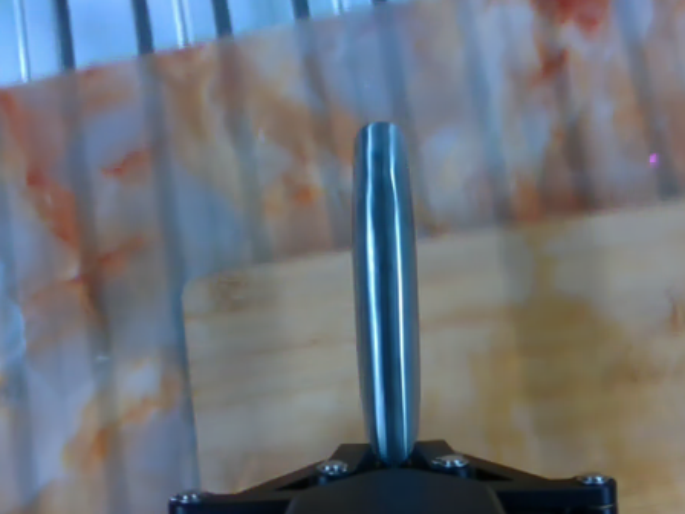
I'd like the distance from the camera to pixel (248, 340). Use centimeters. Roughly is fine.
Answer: 31
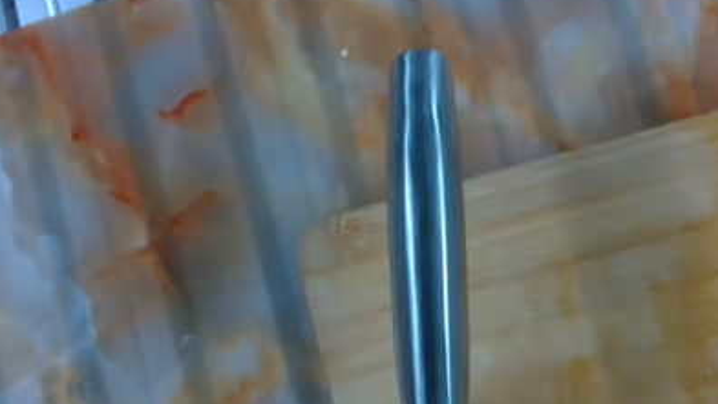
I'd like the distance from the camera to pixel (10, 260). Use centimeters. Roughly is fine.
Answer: 35
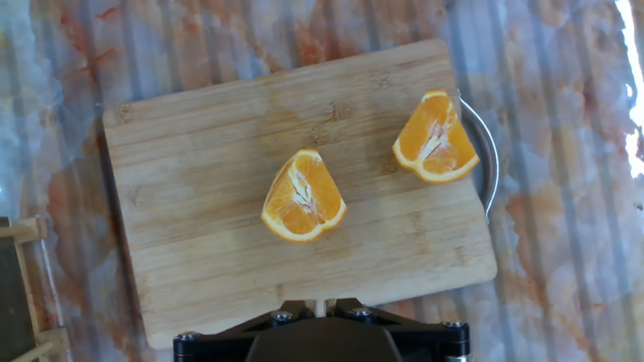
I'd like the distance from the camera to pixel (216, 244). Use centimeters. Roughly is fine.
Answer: 43
